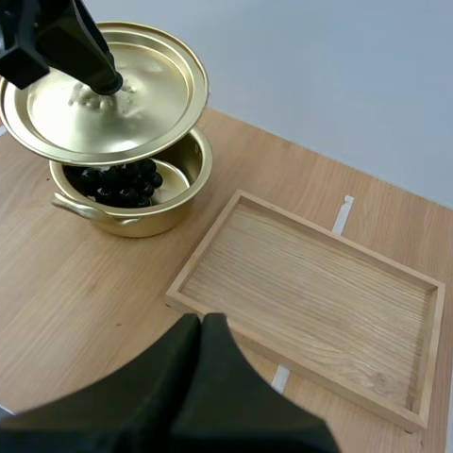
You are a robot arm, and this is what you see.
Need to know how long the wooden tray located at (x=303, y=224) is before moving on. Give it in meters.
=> about 0.258 m
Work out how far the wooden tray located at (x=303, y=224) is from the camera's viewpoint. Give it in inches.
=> about 16.6 in
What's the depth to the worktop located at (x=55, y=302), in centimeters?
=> about 35.2 cm
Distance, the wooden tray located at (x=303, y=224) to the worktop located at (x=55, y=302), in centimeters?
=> about 27.2 cm
